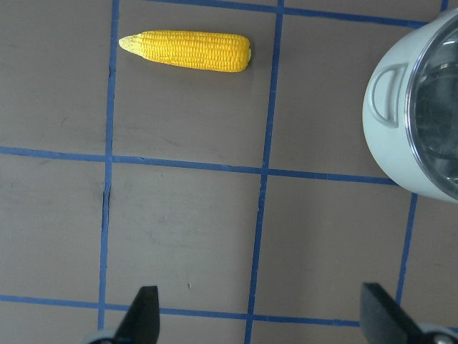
Sliding the lid over to the corn would move it in the image in this vertical direction: up.
Since the lid won't move, the corn must go to the right in the image to meet it.
